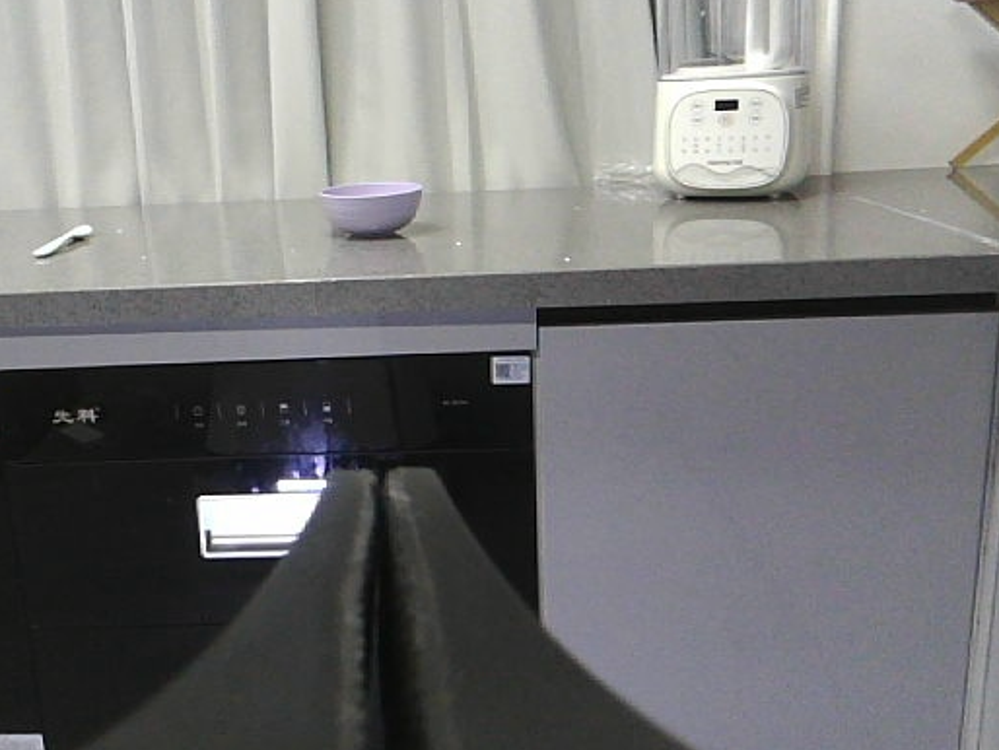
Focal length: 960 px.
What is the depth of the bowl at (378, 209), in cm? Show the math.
Physical size ~ 11.3 cm
Edge pixels: (325, 209), (416, 209)
Size in pixels = 416 - 325 = 91 px
Distance = focal length * physical size / size in pixels = 960 * 11.3 / 91 = 119.2 cm
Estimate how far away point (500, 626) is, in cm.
7.8
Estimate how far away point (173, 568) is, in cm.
110.4
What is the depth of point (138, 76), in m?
1.59
